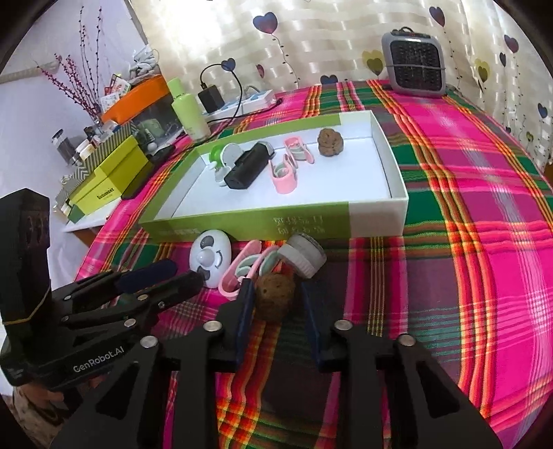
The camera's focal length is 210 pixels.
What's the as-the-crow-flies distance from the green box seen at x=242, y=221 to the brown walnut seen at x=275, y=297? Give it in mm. 62 millimetres
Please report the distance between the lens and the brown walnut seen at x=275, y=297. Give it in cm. 11.3 centimetres
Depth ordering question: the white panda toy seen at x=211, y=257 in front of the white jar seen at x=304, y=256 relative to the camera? No
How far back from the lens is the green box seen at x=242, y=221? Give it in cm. 15.1 centimetres
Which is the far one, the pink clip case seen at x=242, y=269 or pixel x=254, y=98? Pixel x=254, y=98
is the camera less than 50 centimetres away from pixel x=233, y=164 Yes
